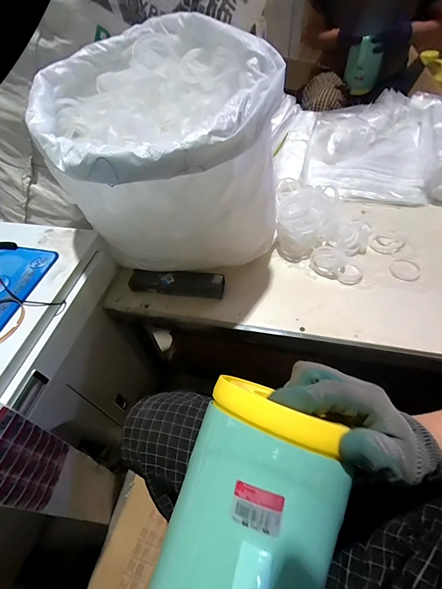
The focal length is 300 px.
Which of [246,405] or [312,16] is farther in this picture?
[312,16]

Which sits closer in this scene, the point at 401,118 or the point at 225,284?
the point at 225,284

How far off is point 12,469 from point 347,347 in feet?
1.90

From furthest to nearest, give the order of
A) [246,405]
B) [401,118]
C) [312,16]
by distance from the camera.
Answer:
[312,16], [401,118], [246,405]

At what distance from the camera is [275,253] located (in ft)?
2.29

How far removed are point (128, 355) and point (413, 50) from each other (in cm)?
267.3

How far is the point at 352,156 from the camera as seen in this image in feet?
2.83

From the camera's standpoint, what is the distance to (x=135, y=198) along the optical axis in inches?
16.89

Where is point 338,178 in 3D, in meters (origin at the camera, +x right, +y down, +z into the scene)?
(0.331, -0.325, 0.838)

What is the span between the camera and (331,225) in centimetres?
67.8

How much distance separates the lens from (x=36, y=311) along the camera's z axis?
48.5 cm

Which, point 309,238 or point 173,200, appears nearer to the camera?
point 173,200

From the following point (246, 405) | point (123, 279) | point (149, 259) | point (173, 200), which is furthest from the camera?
point (123, 279)

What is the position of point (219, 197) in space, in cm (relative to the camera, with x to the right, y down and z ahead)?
(-0.2, -14.2, 43.7)

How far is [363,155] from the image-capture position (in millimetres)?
897

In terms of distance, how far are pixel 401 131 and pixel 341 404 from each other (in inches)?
44.31

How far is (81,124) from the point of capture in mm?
492

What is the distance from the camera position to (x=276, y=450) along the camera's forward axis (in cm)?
21.1

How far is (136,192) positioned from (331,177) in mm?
633

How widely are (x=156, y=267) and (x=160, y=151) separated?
281mm

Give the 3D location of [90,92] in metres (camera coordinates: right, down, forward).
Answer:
(-0.231, -0.358, 0.529)

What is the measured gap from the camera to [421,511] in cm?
32.3

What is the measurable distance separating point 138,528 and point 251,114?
3.015 feet
